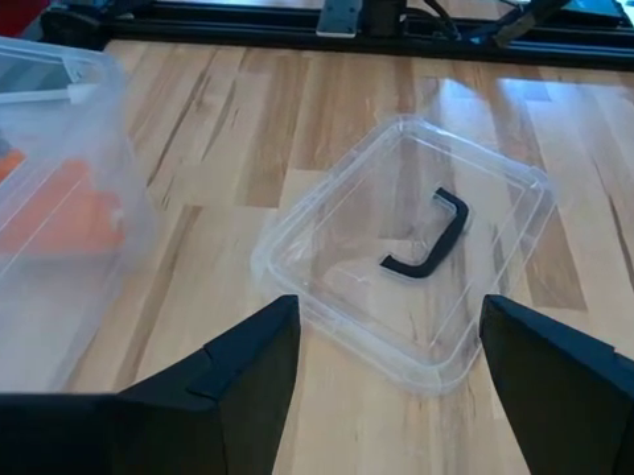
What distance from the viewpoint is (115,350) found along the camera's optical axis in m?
0.321

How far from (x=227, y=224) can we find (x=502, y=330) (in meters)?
0.327

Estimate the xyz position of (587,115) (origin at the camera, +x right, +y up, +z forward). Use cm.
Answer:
(31.8, 14.4, 48.3)

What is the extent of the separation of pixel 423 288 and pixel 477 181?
14.2cm

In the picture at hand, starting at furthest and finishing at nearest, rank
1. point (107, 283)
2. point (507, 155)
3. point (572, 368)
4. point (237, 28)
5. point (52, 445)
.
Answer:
point (237, 28), point (507, 155), point (107, 283), point (572, 368), point (52, 445)

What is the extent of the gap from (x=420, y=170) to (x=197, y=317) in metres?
0.254

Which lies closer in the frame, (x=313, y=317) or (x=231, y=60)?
(x=313, y=317)

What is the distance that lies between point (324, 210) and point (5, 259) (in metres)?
0.273

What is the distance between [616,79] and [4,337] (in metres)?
0.708

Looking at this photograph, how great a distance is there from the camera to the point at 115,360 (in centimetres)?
31.6

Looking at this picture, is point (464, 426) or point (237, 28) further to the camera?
point (237, 28)

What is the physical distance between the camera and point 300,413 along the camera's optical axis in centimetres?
28.9

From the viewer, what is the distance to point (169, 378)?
6.5 cm

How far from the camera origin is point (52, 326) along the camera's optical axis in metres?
0.333

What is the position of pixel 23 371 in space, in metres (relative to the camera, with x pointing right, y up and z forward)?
(-0.208, -0.095, 0.312)

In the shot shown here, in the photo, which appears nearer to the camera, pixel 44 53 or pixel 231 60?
pixel 44 53

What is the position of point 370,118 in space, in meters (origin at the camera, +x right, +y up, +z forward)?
(0.061, 0.135, 0.481)

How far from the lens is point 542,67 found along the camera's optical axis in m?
0.543

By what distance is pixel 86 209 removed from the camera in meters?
0.337

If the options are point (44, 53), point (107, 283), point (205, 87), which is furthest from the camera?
point (205, 87)

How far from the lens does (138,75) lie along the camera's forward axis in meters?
0.540

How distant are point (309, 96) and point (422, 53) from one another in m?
0.172

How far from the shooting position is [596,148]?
447 millimetres
